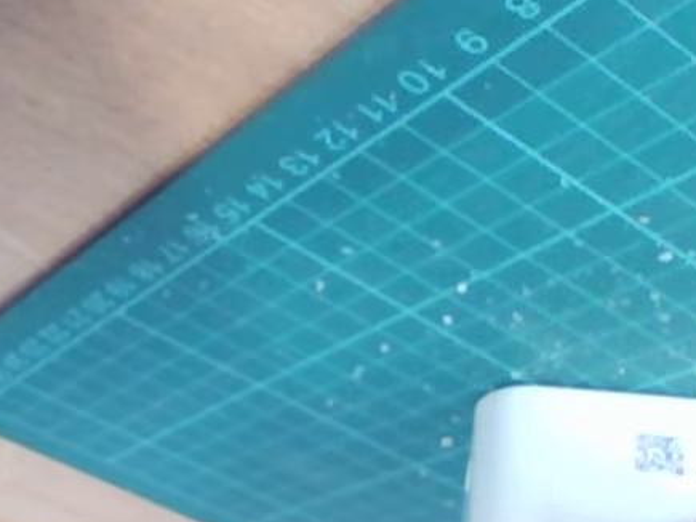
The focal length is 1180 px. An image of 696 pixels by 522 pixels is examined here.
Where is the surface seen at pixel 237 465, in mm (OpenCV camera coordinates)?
(-41, 78, 451)

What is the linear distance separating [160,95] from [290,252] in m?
0.064

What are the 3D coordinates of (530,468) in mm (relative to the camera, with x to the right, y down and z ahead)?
(53, 61, 356)

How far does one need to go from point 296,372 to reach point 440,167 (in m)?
0.115

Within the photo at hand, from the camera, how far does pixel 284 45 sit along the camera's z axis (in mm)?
271

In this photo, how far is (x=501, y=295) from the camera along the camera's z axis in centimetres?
33.6

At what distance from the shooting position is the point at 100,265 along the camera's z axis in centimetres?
34.8

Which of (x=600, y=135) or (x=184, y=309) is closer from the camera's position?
(x=600, y=135)

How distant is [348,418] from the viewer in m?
0.408

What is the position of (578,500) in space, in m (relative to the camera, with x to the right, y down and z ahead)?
(0.066, 0.068, 0.350)

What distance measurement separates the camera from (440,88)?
0.274 metres

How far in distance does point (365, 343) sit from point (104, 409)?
114 millimetres

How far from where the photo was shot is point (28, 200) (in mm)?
330

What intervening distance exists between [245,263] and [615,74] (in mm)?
118

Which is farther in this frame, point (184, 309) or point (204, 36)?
point (184, 309)

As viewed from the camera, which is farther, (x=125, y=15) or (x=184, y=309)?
(x=184, y=309)

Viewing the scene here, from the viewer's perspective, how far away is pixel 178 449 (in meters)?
0.447

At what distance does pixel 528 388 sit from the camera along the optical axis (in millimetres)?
370

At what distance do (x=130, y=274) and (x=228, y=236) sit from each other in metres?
0.040

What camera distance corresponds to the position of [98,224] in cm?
33.7
